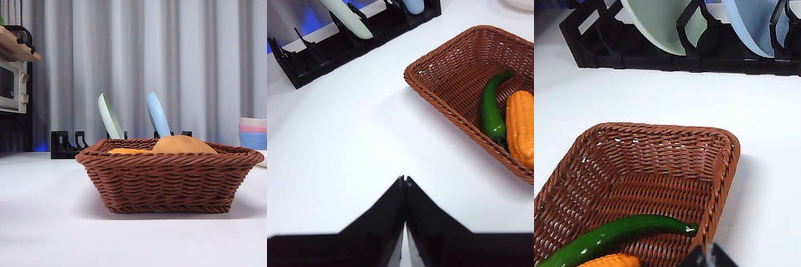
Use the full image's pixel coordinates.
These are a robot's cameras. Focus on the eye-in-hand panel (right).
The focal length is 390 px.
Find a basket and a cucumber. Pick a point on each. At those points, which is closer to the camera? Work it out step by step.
Basket: at (641, 158), depth: about 46.1 cm
Cucumber: at (609, 240), depth: about 37.6 cm
Comparison: 37.6 < 46.1
Answer: cucumber
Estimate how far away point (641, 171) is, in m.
0.470
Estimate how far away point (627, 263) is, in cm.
35.0
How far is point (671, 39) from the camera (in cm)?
61.1
